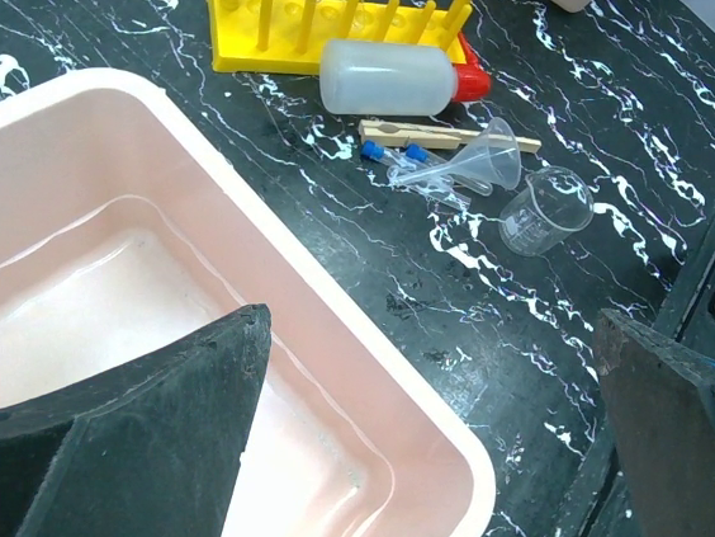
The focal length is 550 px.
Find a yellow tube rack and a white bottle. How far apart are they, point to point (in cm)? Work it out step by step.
Yellow tube rack: pixel (274, 27), depth ≈ 46.2 cm
White bottle: pixel (382, 78), depth ≈ 44.1 cm
Offset in the image plane ≈ 10.6 cm
Depth offset = 46.2 - 44.1 = 2.1 cm
Straight-line distance = sqrt(offset in the image plane^2 + depth offset^2) = sqrt(10.6^2 + 2.1^2) = 10.8 cm
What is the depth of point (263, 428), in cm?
36.2
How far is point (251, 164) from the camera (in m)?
0.43
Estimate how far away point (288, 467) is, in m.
0.36
